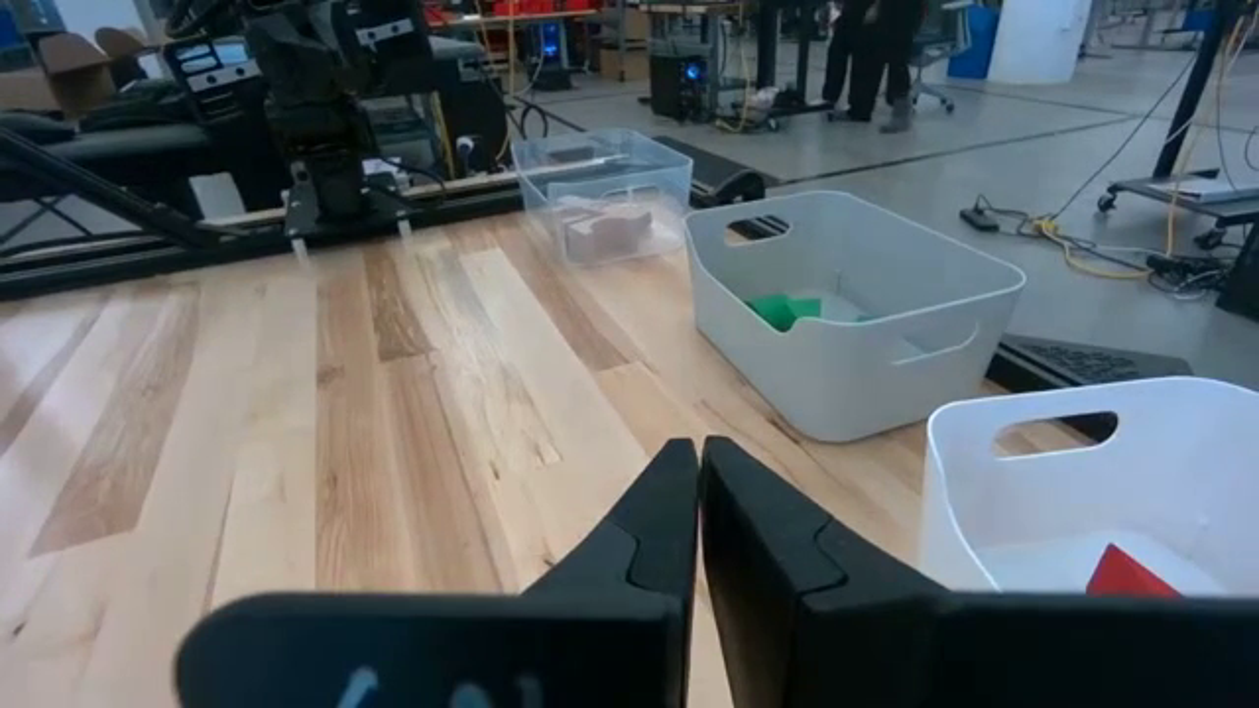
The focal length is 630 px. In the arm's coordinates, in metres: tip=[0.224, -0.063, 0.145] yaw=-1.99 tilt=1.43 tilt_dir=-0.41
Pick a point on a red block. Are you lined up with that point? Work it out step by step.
Red block: at (1126, 579)
Where the gripper would land, going straight down: below the image
Offset right in the image: about 0.162 m
Offset up in the image: about 0.078 m
Image right, in the arm's axes = (cos(yaw), sin(yaw)) = (cos(-1.99), sin(-1.99)) = (-0.407, -0.913)
Image up, in the arm's axes = (-sin(yaw), cos(yaw)) = (0.913, -0.407)
Move = offset right * image right + offset up * image up = 0.162 * (-0.407, -0.913) + 0.078 * (0.913, -0.407) = (0.005, -0.180) m
Target = tip + move = (0.224, -0.063) + (0.005, -0.180) = (0.229, -0.243) m
Distance to move = sqrt(0.005^2 + (-0.180)^2) = 0.180 m
Lined up (within 0.02 m)? 0.180 >= 0.02, so no
